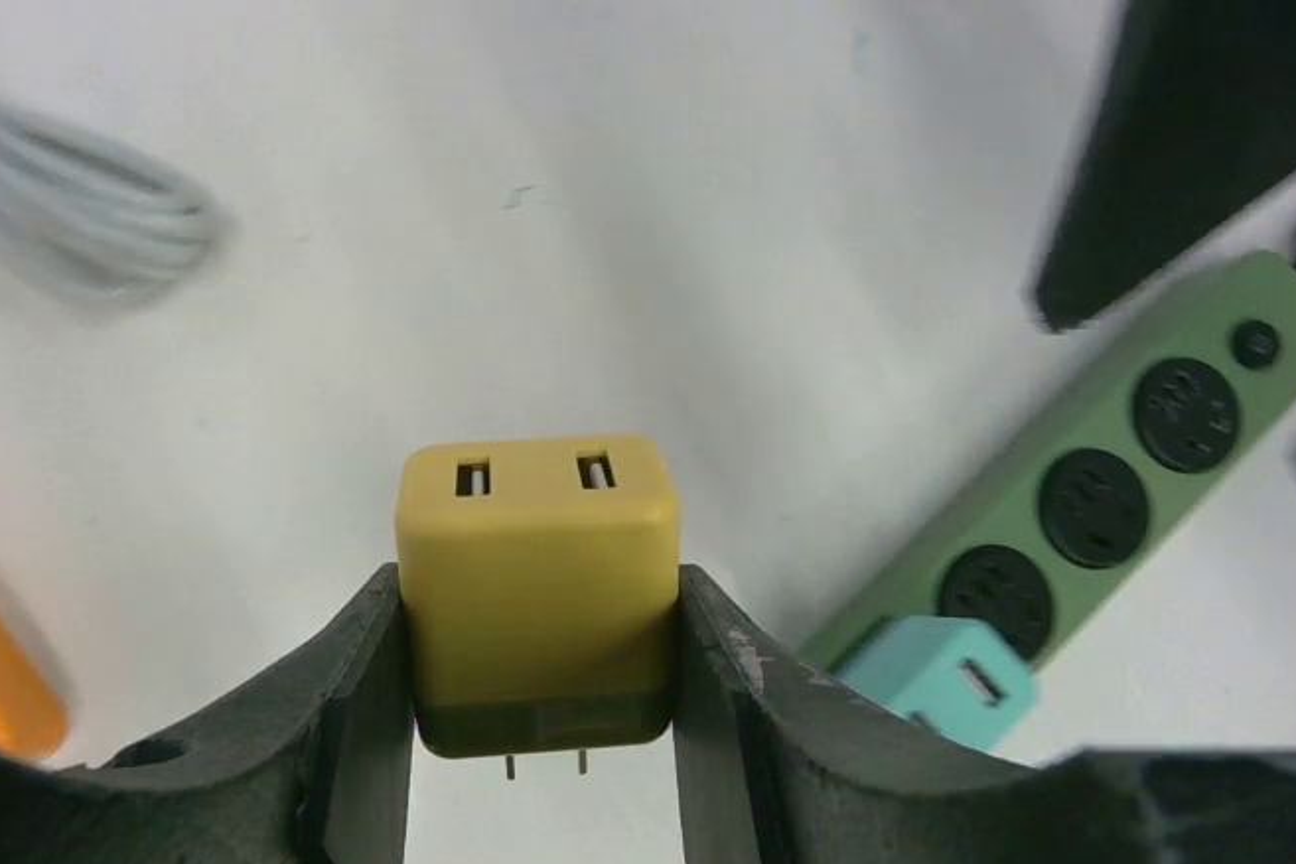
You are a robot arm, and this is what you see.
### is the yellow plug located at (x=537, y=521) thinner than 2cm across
No.

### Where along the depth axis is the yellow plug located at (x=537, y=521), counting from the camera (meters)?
Maybe 0.11m.

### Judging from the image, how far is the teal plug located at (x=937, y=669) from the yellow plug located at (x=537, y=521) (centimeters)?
I get 13cm.

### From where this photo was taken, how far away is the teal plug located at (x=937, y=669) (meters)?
The depth is 0.20m.

